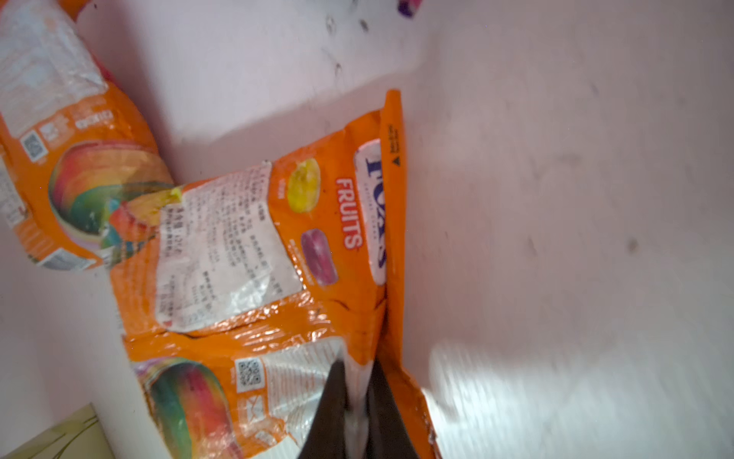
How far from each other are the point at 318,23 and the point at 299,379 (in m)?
0.13

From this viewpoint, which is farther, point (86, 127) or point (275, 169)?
point (86, 127)

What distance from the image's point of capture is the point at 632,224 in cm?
7.3

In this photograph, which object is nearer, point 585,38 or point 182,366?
point 585,38

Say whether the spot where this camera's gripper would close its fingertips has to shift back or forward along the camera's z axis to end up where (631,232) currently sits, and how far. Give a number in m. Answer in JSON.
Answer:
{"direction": "back", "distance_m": 0.021}

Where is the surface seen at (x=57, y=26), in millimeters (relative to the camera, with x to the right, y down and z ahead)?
(-141, -90, 122)

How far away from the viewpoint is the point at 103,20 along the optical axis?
15.7cm

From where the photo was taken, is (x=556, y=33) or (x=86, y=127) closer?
(x=556, y=33)

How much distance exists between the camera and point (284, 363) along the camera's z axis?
0.10 meters

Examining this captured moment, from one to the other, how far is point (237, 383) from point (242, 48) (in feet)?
0.44

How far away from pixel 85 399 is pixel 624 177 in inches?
15.64

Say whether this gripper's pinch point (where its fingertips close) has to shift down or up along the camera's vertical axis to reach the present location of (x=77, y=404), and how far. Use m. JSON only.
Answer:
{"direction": "down", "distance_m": 0.107}

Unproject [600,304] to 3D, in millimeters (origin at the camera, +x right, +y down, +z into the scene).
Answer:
(75, 22, 78)

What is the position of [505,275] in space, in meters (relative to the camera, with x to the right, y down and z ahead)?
(0.052, 0.015, 0.087)

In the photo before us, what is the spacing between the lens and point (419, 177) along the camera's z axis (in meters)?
0.09

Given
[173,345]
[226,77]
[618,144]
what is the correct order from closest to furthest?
[618,144] → [173,345] → [226,77]

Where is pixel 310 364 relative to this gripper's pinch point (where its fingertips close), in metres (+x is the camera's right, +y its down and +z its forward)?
(-0.014, -0.004, 0.000)

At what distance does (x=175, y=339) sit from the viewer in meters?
0.10

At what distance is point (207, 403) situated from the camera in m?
0.10

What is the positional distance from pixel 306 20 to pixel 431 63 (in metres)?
0.05

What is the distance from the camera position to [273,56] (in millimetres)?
110

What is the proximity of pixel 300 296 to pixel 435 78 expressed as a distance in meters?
0.08

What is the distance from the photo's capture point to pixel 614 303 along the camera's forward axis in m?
0.08

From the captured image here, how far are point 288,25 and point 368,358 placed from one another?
0.402ft

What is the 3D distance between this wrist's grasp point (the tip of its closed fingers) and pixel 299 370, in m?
0.02

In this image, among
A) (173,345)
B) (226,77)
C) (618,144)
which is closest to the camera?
(618,144)

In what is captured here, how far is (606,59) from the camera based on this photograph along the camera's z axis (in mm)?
72
